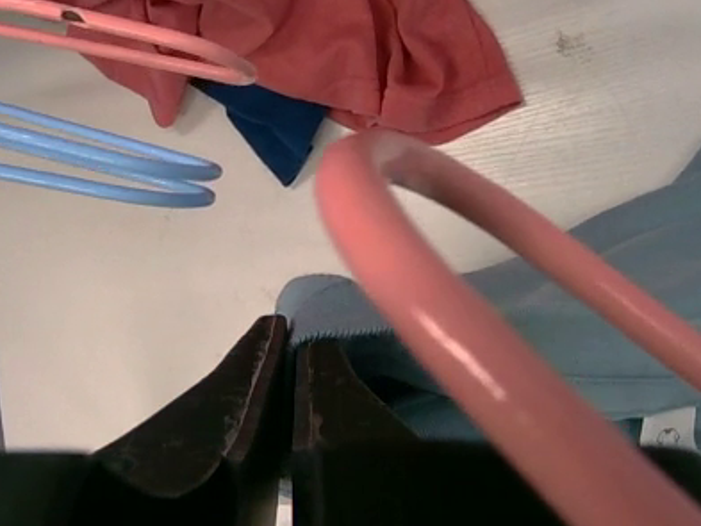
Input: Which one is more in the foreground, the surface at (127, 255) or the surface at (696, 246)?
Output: The surface at (696, 246).
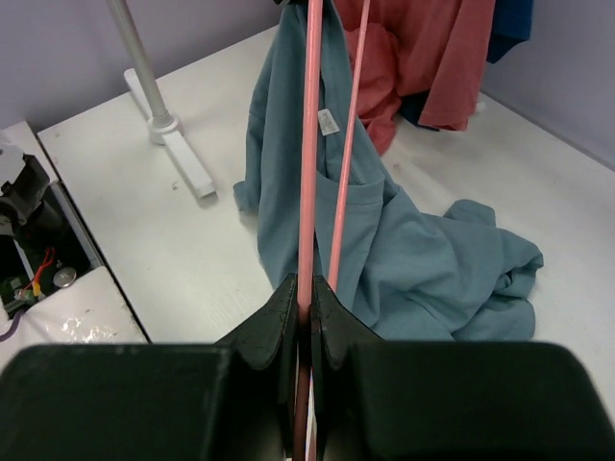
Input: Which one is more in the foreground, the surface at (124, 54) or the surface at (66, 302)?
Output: The surface at (66, 302).
